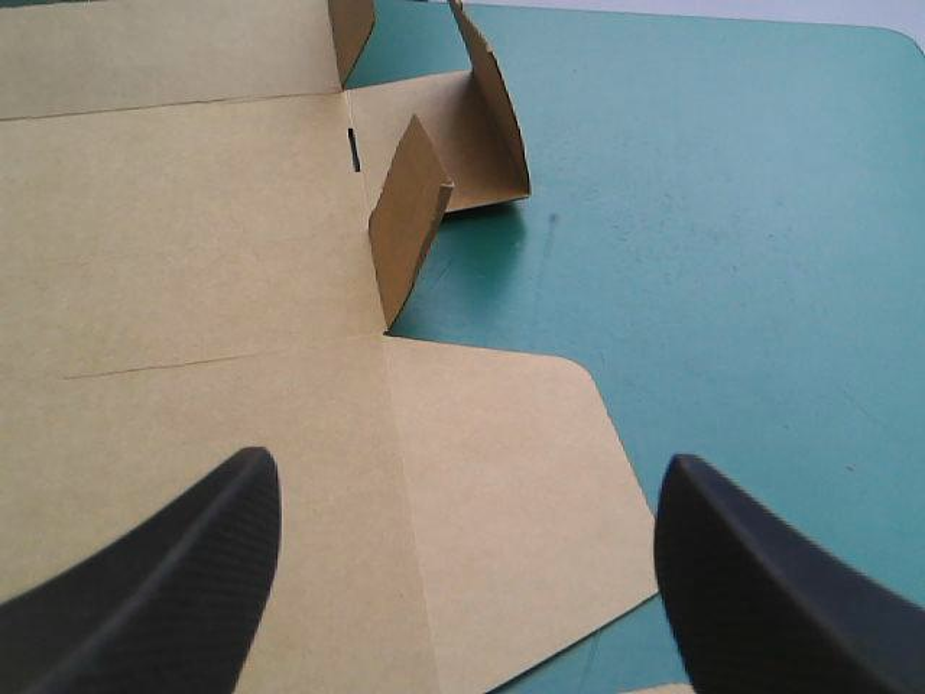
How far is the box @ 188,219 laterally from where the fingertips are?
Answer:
Left by 167 millimeters
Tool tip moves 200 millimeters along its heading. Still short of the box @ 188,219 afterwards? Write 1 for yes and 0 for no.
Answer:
1
